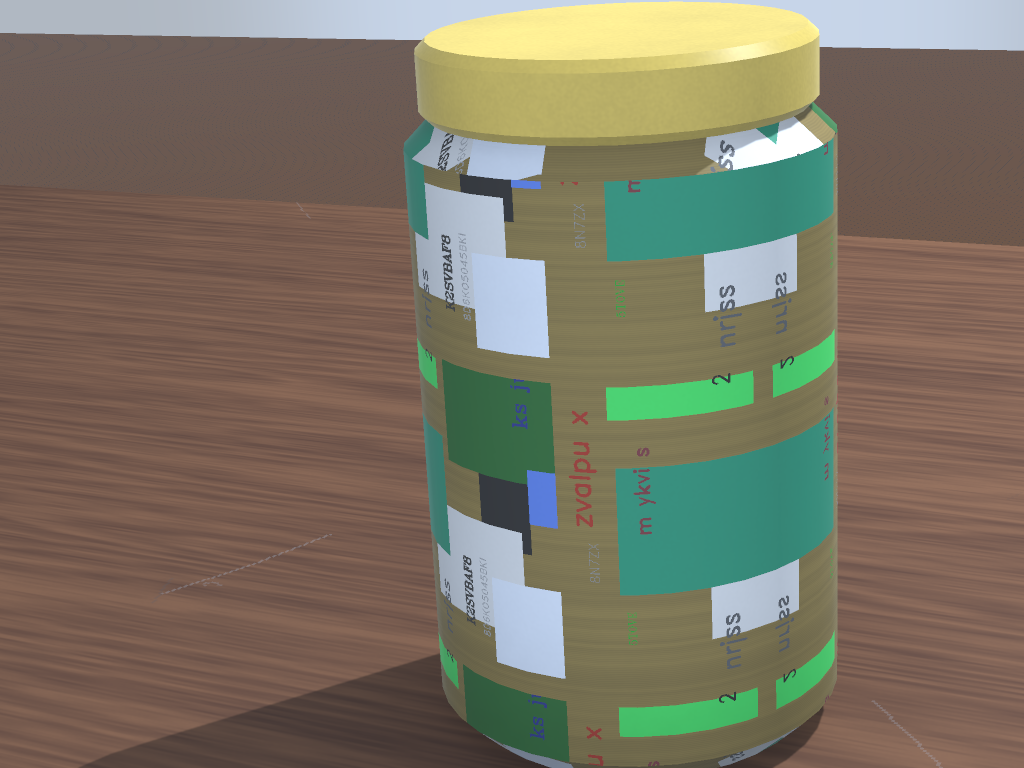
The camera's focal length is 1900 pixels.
| the jar at pixel <629, 377> camera distance | 33.6 centimeters |
| farther of pixel <430, 656> and pixel <162, 186> | pixel <162, 186> |
| distance camera to pixel <622, 161> | 32.6 centimeters |
| direct distance pixel <162, 186>–the jar at pixel <629, 377> | 370.6 centimeters |
| depth of pixel <645, 518> | 34.4 centimeters |
| which nearer pixel <713, 601> or pixel <974, 351> | pixel <713, 601> |
| estimated 3D distance, pixel <713, 601> to pixel <309, 535> | 16.6 centimeters |
